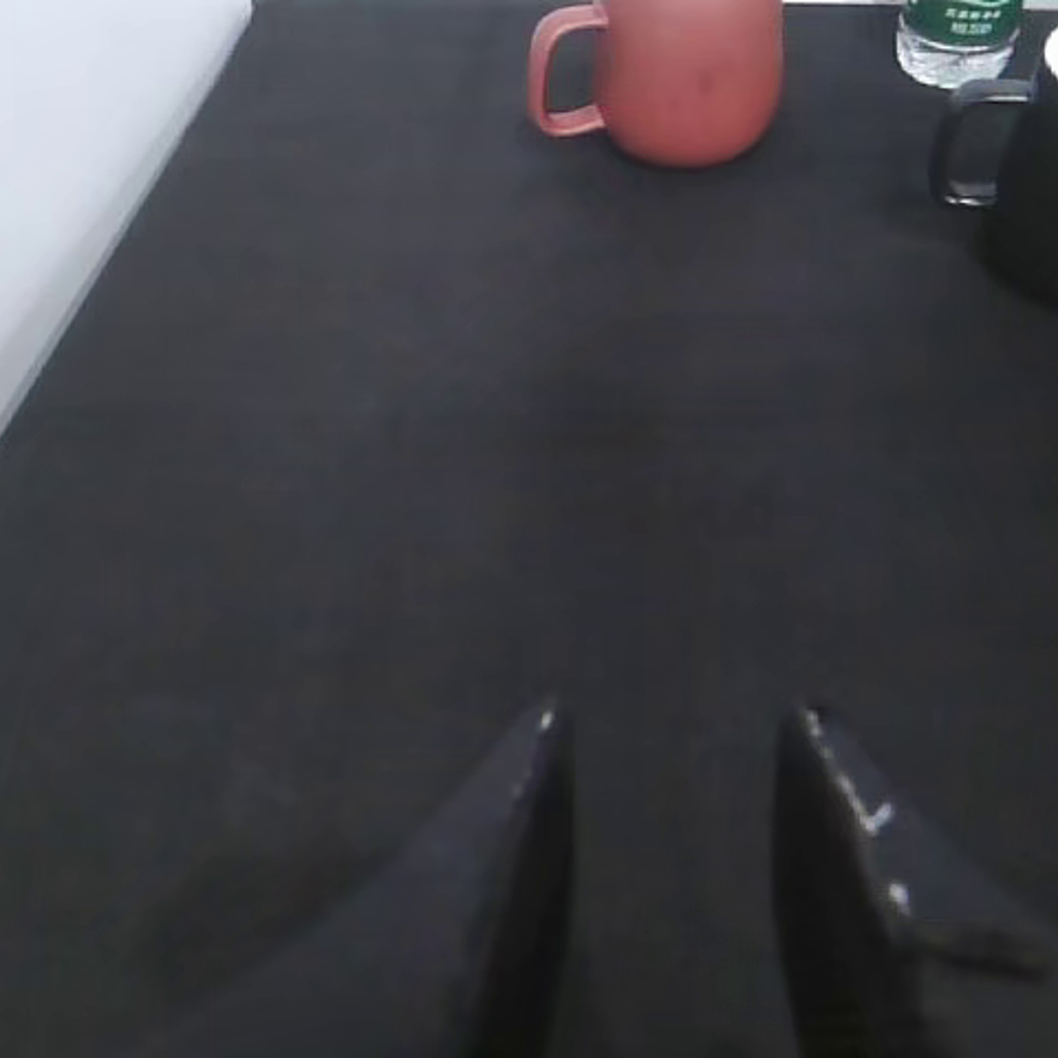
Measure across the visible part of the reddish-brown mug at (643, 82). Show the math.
Real span ≈ 11.6 cm
Opposite edges: (530, 82), (781, 82)
Apparent span = 781 - 530 = 251 px
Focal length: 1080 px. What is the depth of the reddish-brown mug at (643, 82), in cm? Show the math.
Depth = focal length × real span / apparent span = 1080 × 11.6 / 251 = 49.9 cm
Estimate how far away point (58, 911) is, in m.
0.28
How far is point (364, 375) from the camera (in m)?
0.42
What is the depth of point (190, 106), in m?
0.56
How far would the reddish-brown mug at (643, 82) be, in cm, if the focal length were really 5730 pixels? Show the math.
Depth = focal length × real span / apparent span = 5730 × 11.6 / 251 = 264.8 cm
